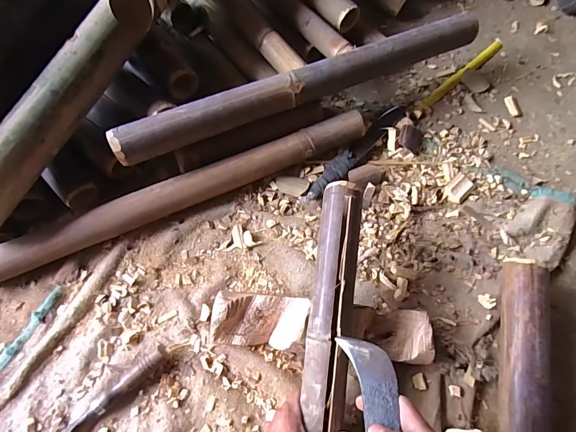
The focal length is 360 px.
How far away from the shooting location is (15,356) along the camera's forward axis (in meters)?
0.504

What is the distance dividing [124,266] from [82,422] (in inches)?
8.40

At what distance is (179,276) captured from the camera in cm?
55.8

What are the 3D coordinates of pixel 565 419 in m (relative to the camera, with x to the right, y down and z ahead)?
(0.382, 0.280, 0.490)

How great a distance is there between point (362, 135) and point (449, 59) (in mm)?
303

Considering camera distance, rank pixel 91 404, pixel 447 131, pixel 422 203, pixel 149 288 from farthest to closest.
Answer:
pixel 447 131 → pixel 422 203 → pixel 149 288 → pixel 91 404

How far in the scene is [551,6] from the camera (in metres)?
0.800

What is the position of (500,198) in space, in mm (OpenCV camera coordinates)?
(367, -30, 615)

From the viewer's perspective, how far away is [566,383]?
512 millimetres

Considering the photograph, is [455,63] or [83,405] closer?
[83,405]

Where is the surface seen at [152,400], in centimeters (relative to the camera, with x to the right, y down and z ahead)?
(-18.7, 25.4, 49.0)

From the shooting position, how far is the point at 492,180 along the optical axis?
2.061 feet

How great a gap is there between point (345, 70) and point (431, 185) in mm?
246

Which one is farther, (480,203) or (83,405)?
(480,203)

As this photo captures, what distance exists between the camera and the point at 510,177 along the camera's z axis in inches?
24.83

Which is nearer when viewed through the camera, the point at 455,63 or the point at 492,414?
the point at 492,414

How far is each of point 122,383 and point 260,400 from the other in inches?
7.41

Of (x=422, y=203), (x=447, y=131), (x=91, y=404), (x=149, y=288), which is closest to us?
(x=91, y=404)

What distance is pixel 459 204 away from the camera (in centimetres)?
61.2

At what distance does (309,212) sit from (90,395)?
1.354 ft

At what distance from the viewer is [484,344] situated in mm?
519

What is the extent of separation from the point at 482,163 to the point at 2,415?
0.831 metres

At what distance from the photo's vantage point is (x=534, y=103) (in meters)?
0.706
